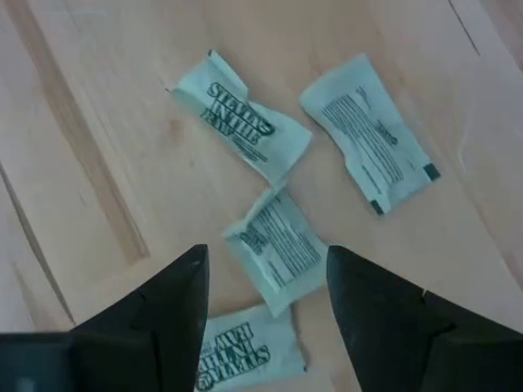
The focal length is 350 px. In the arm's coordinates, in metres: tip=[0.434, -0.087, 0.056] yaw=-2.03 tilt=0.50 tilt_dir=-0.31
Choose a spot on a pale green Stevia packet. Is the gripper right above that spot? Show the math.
Pale green Stevia packet: pixel (276, 245)
Spot straight below the gripper: (269, 258)
Gap right in the picture: about 0.003 m
Gap up in the picture: about 0.006 m
Picture right, in the arm's axes = (cos(yaw), sin(yaw)) = (cos(-2.03), sin(-2.03)) = (-0.443, -0.896)
Picture up, in the arm's axes = (-sin(yaw), cos(yaw)) = (0.896, -0.443)
Move = gap right * picture right + gap up * picture up = 0.003 * (-0.443, -0.896) + 0.006 * (0.896, -0.443) = (0.004, -0.005) m
Goal = tip + move = (0.434, -0.087) + (0.004, -0.005) = (0.438, -0.092) m
Length of the move = sqrt(0.004^2 + (-0.005)^2) = 0.006 m
Lined up (within 0.02 m)? 0.006 < 0.02, so yes
